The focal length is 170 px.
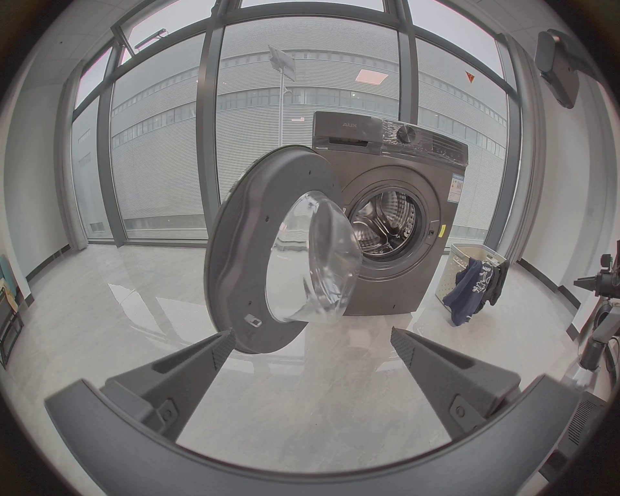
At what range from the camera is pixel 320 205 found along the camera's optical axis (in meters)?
0.29

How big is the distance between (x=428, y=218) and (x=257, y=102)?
132.5cm

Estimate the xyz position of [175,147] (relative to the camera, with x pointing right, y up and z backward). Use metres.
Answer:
(-1.124, 0.845, -1.041)

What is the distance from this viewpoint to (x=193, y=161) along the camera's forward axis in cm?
110.7

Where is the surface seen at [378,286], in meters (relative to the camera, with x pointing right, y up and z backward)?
(0.303, -0.171, -0.696)

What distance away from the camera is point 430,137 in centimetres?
42.3

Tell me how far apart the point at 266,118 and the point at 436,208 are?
48.12 inches

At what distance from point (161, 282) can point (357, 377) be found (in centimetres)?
128.0

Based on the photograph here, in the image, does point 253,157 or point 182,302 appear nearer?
point 182,302

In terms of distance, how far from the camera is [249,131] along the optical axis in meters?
1.05

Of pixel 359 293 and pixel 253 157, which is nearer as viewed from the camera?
pixel 359 293

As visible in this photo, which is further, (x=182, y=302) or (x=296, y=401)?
(x=182, y=302)

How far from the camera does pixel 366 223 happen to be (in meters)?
0.88

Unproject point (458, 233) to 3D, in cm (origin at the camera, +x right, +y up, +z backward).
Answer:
(159.4, 15.4, -143.5)

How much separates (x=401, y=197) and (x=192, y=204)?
1.56 meters

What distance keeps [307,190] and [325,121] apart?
312 mm

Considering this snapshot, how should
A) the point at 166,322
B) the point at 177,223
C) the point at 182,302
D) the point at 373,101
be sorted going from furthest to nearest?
1. the point at 177,223
2. the point at 373,101
3. the point at 182,302
4. the point at 166,322

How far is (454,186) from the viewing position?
48.8 cm

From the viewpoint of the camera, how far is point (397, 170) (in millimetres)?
491

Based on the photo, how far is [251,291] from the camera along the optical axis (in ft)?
0.76

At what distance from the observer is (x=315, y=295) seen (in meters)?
0.26

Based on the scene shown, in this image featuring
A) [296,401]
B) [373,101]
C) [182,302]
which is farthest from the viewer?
[373,101]

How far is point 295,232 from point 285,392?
0.57 metres
